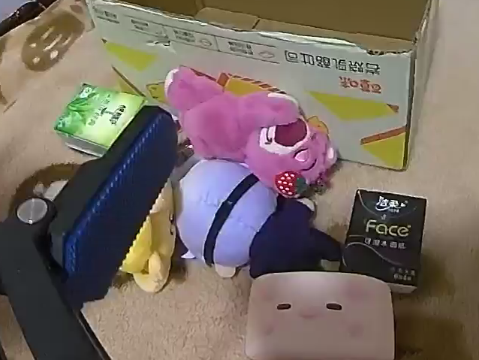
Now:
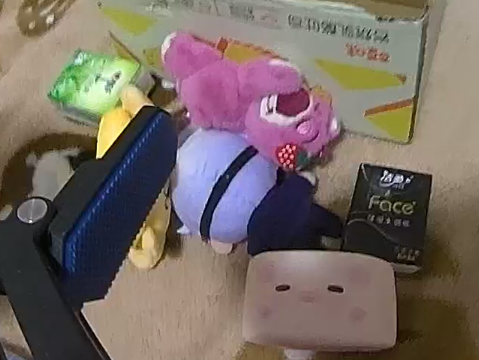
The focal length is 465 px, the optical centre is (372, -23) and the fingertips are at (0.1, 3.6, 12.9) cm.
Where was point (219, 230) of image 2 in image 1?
[222, 254]
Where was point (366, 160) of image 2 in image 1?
[363, 186]
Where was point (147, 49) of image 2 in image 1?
[150, 84]
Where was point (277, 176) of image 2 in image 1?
[277, 202]
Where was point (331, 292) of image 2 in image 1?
[330, 310]
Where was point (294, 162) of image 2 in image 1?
[293, 189]
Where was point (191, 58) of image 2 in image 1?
[192, 92]
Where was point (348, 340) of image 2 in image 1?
[348, 354]
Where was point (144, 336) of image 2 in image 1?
[150, 355]
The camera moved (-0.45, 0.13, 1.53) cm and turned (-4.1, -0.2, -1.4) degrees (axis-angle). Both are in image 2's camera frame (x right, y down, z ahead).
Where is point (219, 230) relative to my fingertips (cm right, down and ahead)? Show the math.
Same point in image 1: (222, 254)
Lens distortion: too large to triangulate
Depth by eye ≈ 22.5 cm
Right of the camera ≈ -8.7 cm
Down from the camera ≈ 14.4 cm
Offset = (right, down, depth) - fingertips = (-8.7, 14.4, 22.5) - (0.1, 3.6, 12.9) = (-8.8, 10.8, 9.6) cm
Between the fingers? no
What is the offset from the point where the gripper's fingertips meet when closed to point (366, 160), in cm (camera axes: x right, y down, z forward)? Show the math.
Same point in image 1: (363, 186)
Lens distortion: too large to triangulate
Depth by eye ≈ 29.5 cm
Right of the camera ≈ -0.4 cm
Down from the camera ≈ 12.3 cm
Offset = (right, down, depth) - fingertips = (-0.4, 12.3, 29.5) - (0.1, 3.6, 12.9) = (-0.5, 8.7, 16.6) cm
Between the fingers? no
